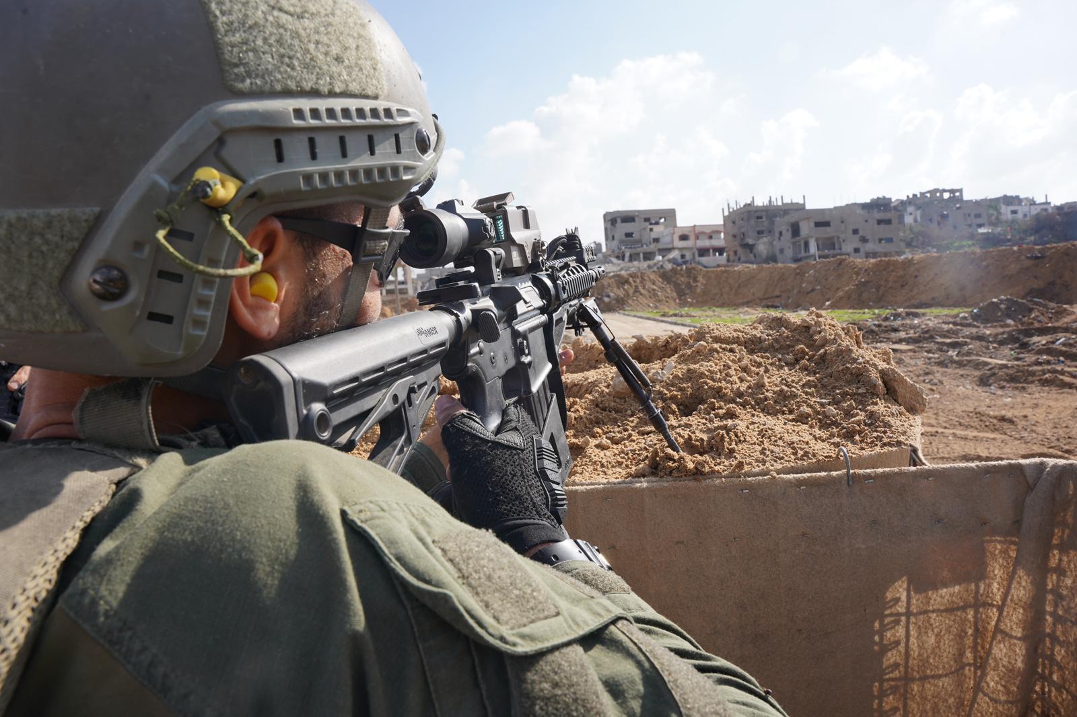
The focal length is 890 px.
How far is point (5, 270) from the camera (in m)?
0.57
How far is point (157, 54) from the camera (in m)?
0.58
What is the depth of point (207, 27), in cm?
59.7
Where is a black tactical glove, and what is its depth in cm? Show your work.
Location: (503, 479)
Endpoints: (461, 411), (542, 543)
Size in the image = sqrt((542 - 461)^2 + (543 - 411)^2) = 155 px
Real size: about 13.9 cm
Distance from the camera = focal length * real size / size in the image = 890 * 13.9 / 155 = 79.8 cm
